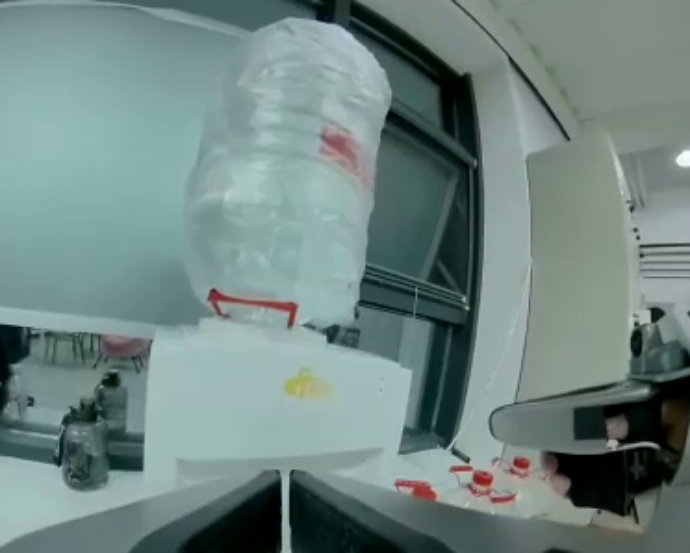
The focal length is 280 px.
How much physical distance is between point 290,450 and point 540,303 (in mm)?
1289

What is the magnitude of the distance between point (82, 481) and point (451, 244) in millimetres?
1764

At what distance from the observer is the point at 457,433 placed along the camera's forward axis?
4.030ft

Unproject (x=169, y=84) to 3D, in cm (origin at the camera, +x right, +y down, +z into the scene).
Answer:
(-54.8, -69.1, 77.4)

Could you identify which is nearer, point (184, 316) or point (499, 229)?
point (184, 316)

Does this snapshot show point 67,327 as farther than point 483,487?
No

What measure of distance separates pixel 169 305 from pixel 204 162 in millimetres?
578

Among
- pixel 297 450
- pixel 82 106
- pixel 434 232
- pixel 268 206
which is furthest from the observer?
pixel 434 232

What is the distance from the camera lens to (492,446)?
42.46 inches

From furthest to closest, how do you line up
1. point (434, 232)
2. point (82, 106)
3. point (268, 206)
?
point (434, 232), point (82, 106), point (268, 206)

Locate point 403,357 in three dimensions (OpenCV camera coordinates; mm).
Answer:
(356, 466, 1636)

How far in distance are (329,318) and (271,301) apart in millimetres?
85

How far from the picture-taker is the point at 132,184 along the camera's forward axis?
0.689 m

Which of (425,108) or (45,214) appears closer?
(45,214)

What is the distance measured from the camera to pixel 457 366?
1349 mm

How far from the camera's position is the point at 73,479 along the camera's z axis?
0.341 m

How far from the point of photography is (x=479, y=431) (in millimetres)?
1153

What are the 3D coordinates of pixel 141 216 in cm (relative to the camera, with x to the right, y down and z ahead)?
(-58.4, -20.4, 69.8)

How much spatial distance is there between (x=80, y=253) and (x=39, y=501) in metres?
0.671

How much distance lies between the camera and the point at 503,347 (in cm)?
120.6

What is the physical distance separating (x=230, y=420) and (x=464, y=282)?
1.386 meters

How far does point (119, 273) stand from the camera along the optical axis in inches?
25.40

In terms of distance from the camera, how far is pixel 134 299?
661 millimetres
